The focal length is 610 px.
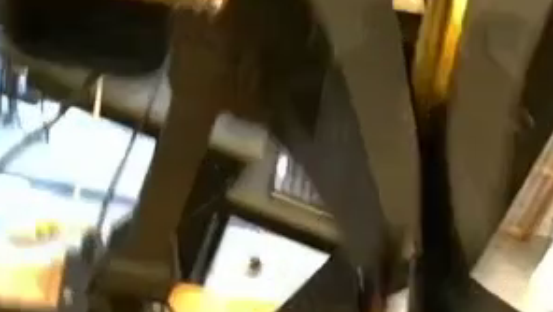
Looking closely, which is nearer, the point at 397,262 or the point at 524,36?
the point at 397,262

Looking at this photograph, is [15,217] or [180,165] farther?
[15,217]

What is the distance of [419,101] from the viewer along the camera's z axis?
0.114 m

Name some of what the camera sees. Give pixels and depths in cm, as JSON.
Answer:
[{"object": "stem", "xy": [447, 36], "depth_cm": 11.4}]

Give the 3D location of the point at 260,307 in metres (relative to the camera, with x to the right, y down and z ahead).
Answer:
(-0.021, 0.217, 0.865)

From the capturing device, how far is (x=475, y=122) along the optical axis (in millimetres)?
105

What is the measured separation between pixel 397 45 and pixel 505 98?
0.024 metres

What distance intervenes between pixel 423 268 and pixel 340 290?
0.056 feet

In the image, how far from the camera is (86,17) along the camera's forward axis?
16.4 centimetres

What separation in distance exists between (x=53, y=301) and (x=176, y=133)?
11.69 inches

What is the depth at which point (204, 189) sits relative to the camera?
1032mm

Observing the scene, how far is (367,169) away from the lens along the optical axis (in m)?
0.105

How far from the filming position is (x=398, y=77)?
0.115 m

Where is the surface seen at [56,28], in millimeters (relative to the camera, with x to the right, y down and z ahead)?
(-58, -34, 166)

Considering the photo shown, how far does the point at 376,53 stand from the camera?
11.8 centimetres

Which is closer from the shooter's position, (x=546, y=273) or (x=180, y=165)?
(x=180, y=165)

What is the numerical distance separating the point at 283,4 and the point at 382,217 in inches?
2.33

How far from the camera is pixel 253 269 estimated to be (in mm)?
2698
